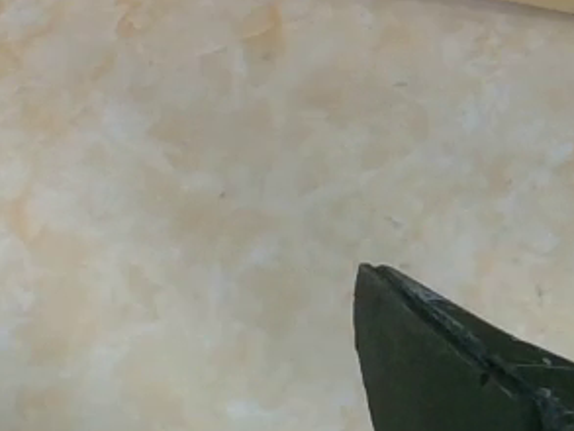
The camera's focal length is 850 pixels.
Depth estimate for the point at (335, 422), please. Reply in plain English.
It's roughly 45.5 centimetres from the lens.
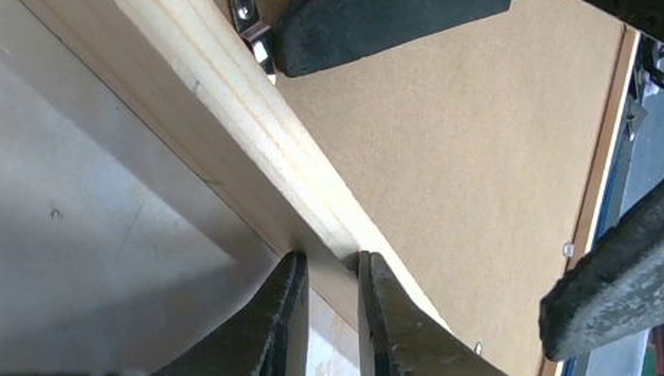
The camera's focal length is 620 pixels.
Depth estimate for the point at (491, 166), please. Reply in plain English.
It's roughly 26.6 centimetres from the lens.
